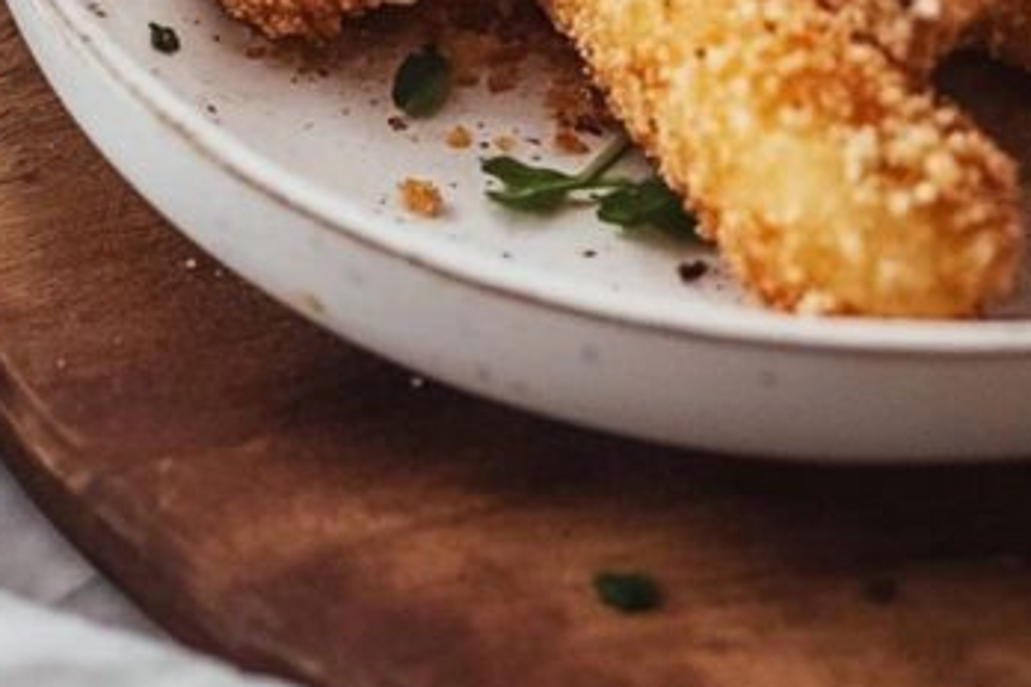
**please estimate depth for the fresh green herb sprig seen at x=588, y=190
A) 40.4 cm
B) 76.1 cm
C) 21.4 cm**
B

